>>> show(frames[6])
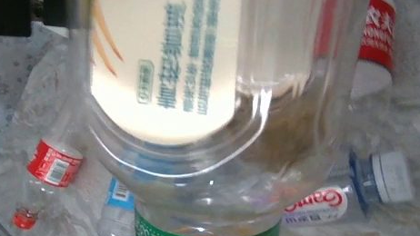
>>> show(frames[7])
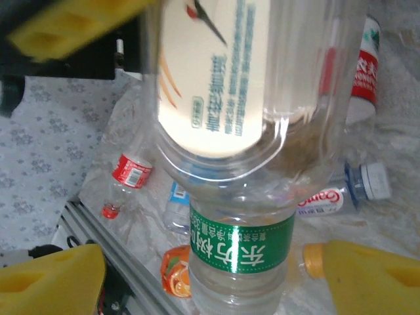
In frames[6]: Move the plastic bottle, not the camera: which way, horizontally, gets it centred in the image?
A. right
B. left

B. left

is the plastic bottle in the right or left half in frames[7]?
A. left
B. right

B. right

